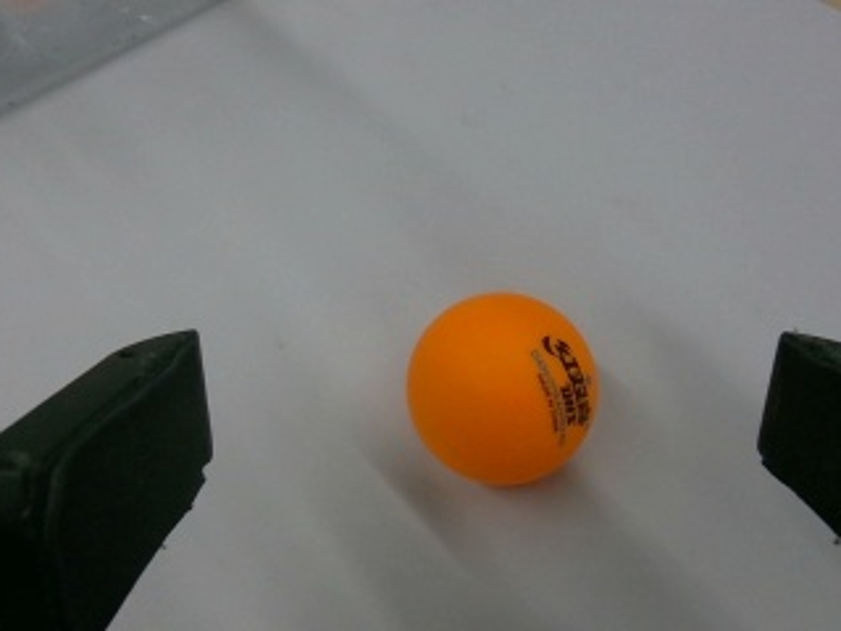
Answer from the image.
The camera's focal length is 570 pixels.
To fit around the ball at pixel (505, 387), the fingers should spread 4cm.
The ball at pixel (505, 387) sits 10cm from the camera.
